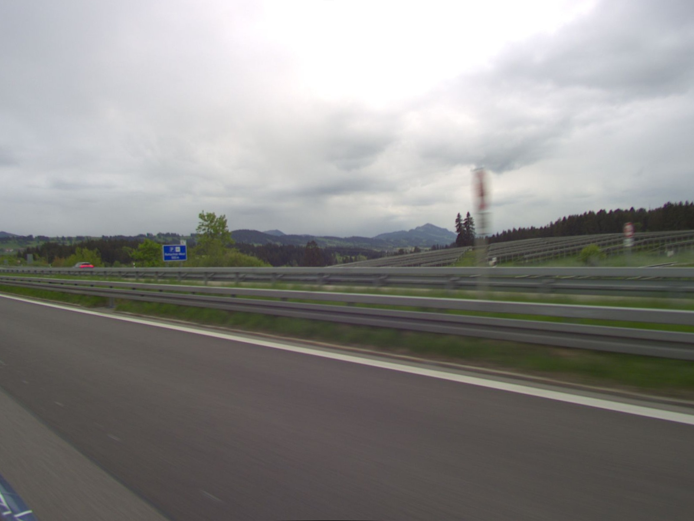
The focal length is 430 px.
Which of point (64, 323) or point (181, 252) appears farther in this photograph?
point (181, 252)

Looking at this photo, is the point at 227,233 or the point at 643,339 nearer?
the point at 643,339

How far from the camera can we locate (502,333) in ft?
20.9

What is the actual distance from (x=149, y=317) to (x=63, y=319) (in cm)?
277

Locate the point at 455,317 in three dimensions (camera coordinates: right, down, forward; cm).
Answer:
(168, 86, 679)

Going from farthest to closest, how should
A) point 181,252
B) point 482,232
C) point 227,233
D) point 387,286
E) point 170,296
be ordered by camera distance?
point 227,233, point 181,252, point 170,296, point 387,286, point 482,232

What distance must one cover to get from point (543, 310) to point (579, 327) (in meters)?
0.58

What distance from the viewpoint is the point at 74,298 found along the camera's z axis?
1718 cm

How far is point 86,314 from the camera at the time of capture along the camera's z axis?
13805mm

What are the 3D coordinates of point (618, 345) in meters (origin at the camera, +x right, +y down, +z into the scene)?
(3.32, 1.02, 5.44)

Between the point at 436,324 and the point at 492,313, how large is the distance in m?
0.93

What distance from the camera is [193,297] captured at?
11746mm

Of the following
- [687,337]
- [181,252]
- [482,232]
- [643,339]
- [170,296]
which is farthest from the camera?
[181,252]

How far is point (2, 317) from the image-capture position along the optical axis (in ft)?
43.6

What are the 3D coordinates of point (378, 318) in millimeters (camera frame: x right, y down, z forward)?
(559, 1001, 7785)

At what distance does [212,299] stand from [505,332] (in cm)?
758

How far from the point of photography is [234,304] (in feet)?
34.8

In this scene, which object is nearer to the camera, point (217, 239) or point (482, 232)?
point (482, 232)

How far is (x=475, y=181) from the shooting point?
796cm

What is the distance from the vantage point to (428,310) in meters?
7.48

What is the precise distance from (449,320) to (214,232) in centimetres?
6244

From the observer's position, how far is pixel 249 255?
57623 mm

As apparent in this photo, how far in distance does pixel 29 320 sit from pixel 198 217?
57.3 m
